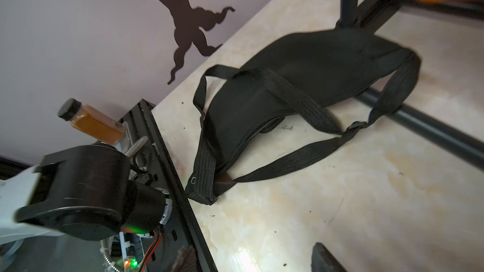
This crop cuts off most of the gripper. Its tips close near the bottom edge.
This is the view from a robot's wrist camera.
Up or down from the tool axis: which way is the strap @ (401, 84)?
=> up
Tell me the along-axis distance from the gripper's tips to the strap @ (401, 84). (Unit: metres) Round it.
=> 0.14 metres
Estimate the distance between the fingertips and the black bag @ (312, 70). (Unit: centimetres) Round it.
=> 23 centimetres
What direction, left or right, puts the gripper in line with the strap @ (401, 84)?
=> right
